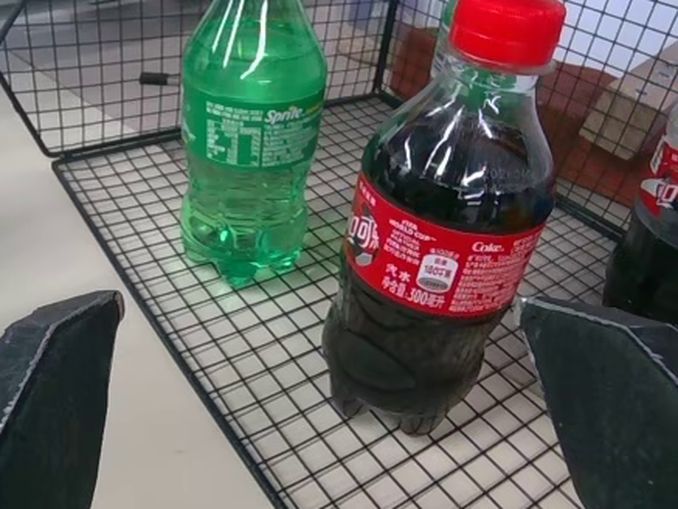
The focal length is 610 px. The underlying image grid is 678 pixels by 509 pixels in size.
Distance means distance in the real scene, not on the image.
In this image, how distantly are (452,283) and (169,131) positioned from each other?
278mm

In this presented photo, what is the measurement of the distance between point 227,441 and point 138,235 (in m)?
0.139

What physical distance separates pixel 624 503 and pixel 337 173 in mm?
339

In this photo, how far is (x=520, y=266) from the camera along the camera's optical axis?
0.205 metres

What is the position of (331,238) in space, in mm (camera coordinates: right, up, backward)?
(-5, 9, -348)

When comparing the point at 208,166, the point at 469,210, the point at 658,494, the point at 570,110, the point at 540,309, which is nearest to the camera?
the point at 658,494

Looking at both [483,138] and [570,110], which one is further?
[570,110]

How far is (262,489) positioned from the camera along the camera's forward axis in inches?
8.55

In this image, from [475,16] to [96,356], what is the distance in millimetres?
136

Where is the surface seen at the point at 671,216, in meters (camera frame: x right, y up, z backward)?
(0.142, 0.016, -0.277)

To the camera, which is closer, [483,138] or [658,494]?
[658,494]

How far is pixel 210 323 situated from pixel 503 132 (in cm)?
15.7

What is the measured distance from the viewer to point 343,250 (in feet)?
0.727

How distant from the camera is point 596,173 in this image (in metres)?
0.416

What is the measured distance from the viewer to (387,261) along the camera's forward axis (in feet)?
0.657

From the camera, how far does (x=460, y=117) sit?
0.188 metres

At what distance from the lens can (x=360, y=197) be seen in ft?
0.681

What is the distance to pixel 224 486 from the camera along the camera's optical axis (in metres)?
0.216

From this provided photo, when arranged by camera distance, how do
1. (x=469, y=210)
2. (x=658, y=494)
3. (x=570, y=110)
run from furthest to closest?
(x=570, y=110)
(x=469, y=210)
(x=658, y=494)

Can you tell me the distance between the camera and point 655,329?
0.269ft

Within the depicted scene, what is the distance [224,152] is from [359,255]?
0.273 feet

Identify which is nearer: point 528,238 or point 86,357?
point 86,357

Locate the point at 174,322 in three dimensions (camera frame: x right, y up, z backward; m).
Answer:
(-0.075, -0.031, -0.275)
